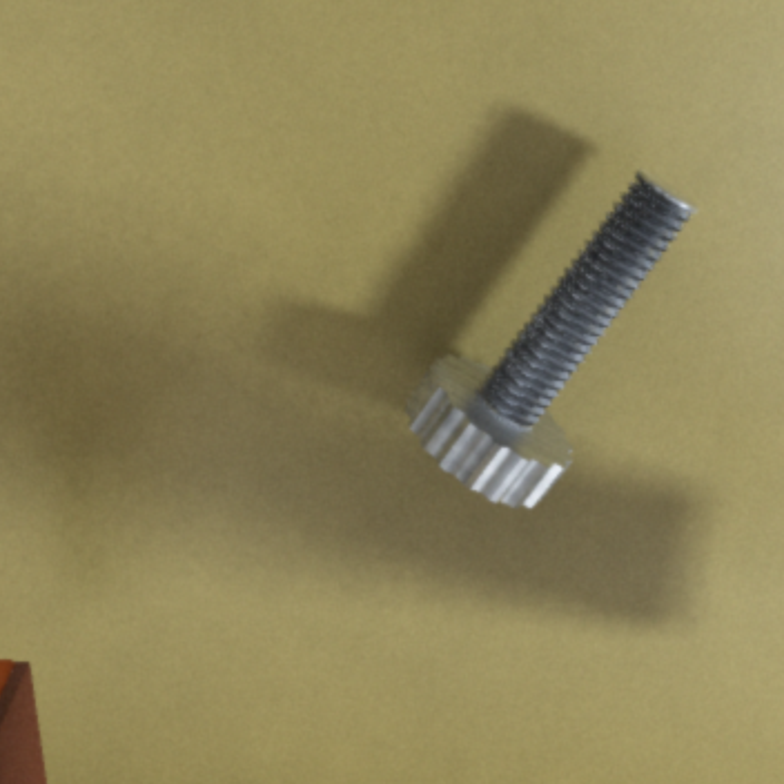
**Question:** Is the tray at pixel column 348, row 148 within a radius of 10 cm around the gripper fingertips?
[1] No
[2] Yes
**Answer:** 2

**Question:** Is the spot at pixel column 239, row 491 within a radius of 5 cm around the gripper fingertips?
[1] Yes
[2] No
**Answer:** 1

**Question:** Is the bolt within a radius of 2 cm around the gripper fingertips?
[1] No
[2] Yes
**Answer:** 1

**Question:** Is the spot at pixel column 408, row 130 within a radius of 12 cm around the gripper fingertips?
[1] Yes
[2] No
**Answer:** 1

